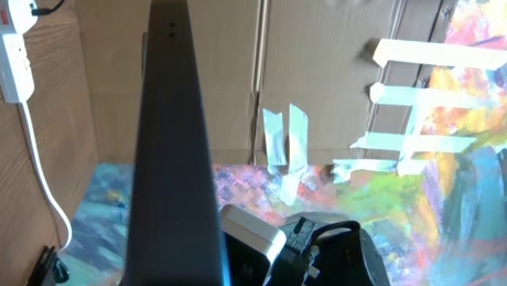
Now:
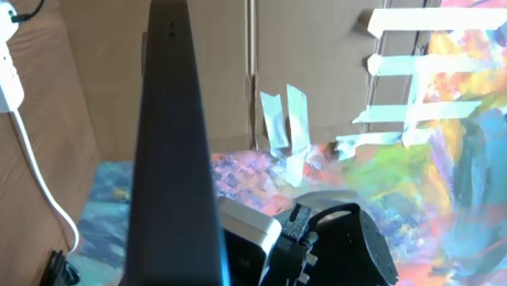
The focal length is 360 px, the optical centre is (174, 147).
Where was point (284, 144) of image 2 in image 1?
[282, 162]
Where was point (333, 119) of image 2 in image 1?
[332, 142]
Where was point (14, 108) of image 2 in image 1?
[23, 100]
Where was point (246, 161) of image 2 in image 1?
[242, 176]
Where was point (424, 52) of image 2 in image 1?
[425, 85]
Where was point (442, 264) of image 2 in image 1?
out of view
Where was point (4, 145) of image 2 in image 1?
[10, 135]
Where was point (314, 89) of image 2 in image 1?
[316, 111]
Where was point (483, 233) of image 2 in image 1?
[467, 268]
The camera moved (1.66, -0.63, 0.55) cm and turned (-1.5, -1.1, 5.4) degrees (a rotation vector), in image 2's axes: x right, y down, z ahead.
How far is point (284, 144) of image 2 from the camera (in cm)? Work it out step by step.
Same point in image 1: (282, 162)
Lens distortion: small
Without the rotation = (282, 162) rotated by (1.5, 1.1, -5.4) degrees = (290, 142)
Parallax in x = 290 - 284 = 6 px, too small to triangulate
Depth by eye ≈ 100.9 cm
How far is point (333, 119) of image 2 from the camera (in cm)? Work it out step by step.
Same point in image 1: (332, 142)
Lens distortion: small
Without the rotation = (332, 142) rotated by (1.5, 1.1, -5.4) degrees = (339, 117)
Parallax in x = 339 - 333 = 6 px, too small to triangulate
Depth by eye ≈ 96.9 cm
